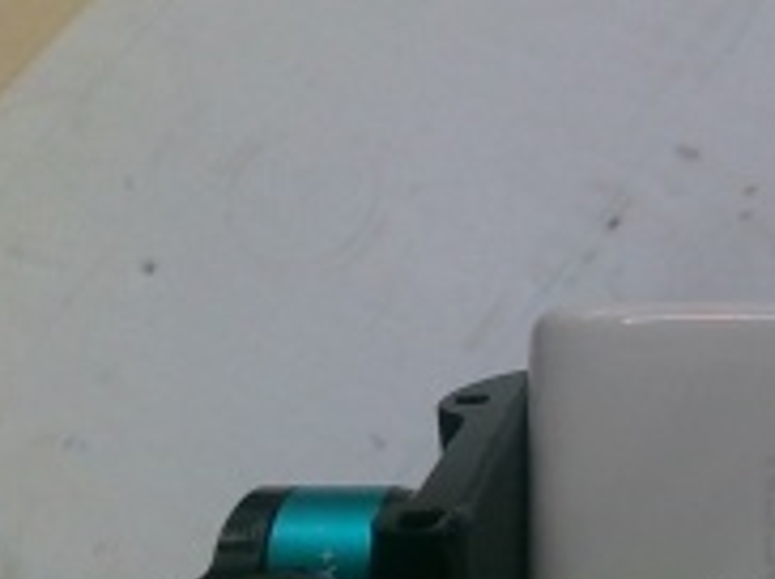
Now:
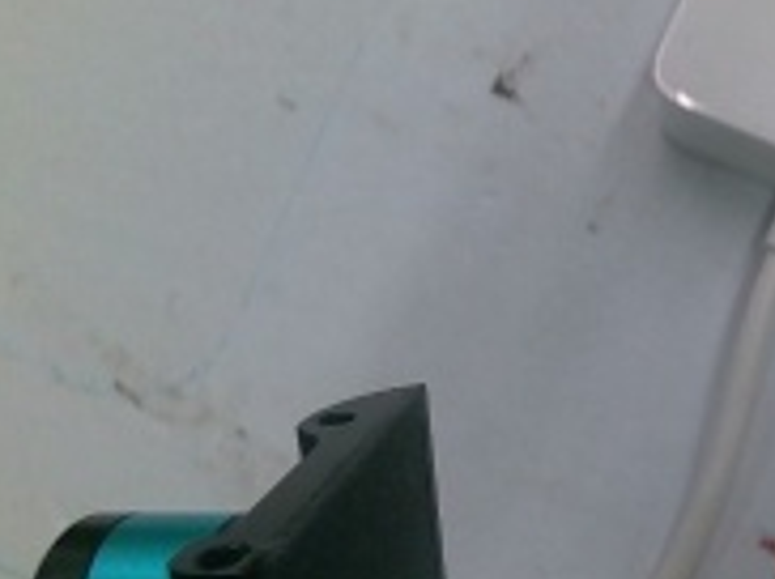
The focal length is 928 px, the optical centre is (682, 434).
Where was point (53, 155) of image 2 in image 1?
[165, 443]
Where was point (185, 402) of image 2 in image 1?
out of view
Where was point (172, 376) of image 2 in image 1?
out of view
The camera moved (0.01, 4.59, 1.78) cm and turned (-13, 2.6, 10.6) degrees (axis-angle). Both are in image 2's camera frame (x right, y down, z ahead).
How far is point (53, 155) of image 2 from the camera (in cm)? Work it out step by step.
Match in image 1: (165, 443)
Lens distortion: small
With the camera's turn undone = (165, 443) rotated by (13, -2.6, -10.6) degrees = (93, 332)
Parallax in y = 332 − 155 = 177 px
Pixels from centre = 332 − 434 = -102 px
Depth = (focal length × move down − pixels from centre × move ahead) ÷ parallax = (928 × 4.59 − (-102) × 1.78) ÷ 177 = (4259.52 − (-181.56)) ÷ 177 = 4441.08 ÷ 177 = 25.1 cm
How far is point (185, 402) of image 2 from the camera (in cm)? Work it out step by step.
Match in image 1: out of view, so can't triangulate
Estimated depth ≈ 23.9 cm
